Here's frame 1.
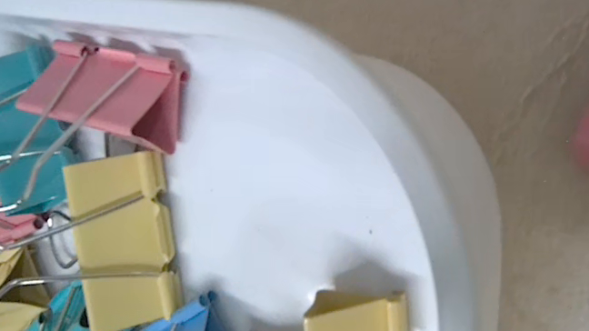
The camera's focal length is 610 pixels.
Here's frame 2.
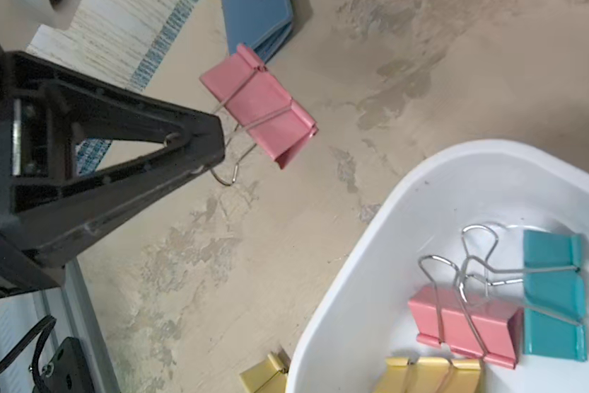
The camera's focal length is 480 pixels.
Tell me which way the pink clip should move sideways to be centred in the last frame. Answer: left
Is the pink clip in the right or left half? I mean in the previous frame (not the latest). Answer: left
